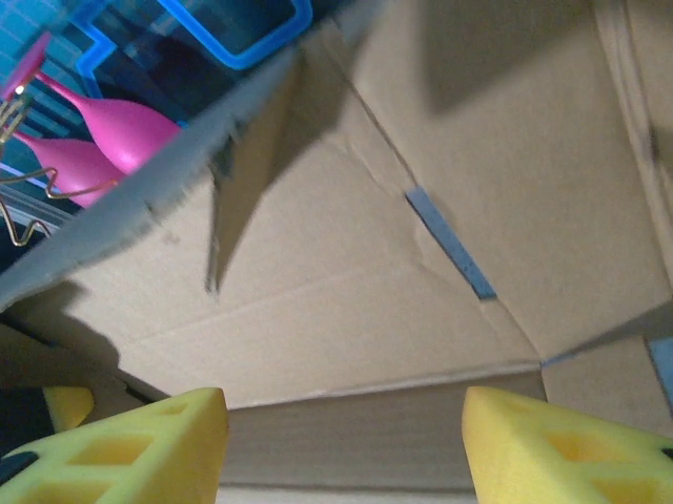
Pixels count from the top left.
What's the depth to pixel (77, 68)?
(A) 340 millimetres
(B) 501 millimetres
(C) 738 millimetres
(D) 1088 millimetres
B
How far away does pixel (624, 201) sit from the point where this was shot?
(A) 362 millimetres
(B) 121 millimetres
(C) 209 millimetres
B
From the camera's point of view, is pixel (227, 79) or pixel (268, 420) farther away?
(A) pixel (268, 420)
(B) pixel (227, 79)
B
